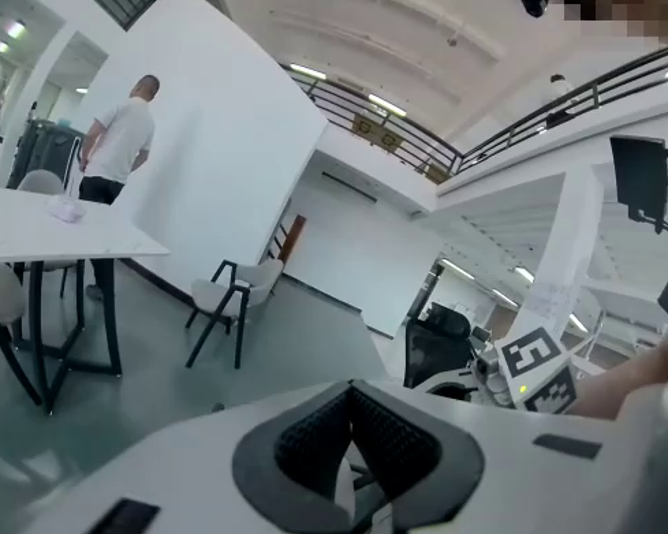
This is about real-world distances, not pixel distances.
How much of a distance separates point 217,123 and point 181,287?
1.58 metres

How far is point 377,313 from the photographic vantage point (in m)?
4.53

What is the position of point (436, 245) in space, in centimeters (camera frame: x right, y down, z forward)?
(234.8, -52.1, 442.3)

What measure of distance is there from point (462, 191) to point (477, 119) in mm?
2788

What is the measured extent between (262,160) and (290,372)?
71.58 inches

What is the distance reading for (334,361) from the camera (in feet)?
6.84

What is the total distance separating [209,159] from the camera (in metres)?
1.61

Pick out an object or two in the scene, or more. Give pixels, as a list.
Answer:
- person (120,141)

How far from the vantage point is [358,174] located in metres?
3.30

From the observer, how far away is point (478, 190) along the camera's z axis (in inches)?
79.58

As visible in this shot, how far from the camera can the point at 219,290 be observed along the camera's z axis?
1376 millimetres

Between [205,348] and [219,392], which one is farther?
[205,348]

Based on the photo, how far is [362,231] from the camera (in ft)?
13.95

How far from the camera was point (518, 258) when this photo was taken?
10.395ft

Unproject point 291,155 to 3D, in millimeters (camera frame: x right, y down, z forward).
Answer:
(-368, -961, 1648)

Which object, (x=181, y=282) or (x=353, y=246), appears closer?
(x=181, y=282)

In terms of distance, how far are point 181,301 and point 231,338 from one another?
0.66 meters

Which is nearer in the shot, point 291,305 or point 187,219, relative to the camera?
point 187,219
